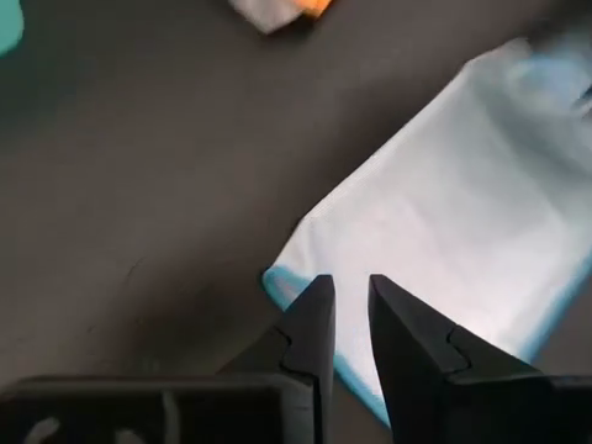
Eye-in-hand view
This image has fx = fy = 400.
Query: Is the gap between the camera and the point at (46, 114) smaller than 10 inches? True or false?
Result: True.
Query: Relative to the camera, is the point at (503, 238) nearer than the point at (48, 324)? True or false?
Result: False.
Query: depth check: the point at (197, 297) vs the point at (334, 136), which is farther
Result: point at (334, 136)
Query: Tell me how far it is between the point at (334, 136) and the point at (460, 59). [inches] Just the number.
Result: 4.9
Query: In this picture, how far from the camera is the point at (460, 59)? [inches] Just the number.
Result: 11.4
